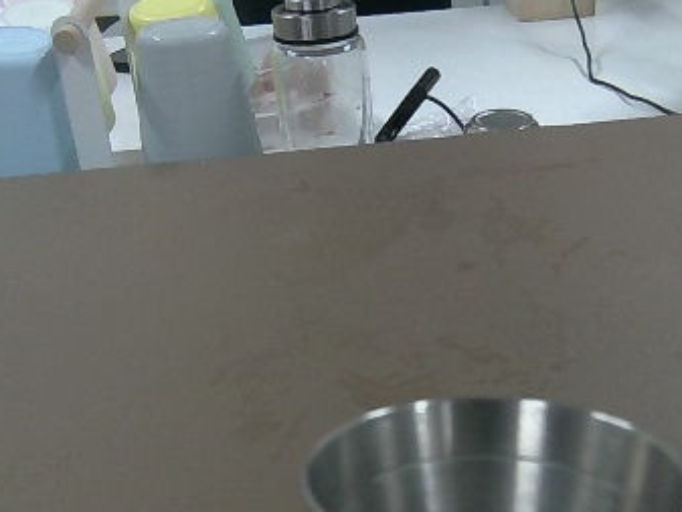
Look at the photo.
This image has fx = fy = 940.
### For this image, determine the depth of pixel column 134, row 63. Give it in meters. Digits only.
0.578

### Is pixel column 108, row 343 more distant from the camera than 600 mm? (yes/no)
No.

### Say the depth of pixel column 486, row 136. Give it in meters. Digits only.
0.535

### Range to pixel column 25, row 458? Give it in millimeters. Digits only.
320

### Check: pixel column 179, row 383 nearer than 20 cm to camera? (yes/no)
No.

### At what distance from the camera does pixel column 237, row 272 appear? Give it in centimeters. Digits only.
42.1

